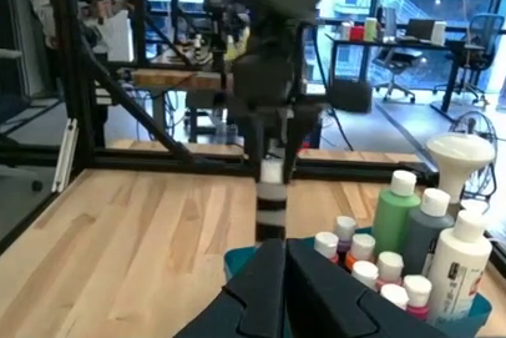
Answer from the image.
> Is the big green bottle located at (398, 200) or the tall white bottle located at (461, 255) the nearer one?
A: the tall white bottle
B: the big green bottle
A
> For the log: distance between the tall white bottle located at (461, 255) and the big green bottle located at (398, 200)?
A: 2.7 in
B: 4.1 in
B
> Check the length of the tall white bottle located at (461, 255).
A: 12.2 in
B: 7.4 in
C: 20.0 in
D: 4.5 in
D
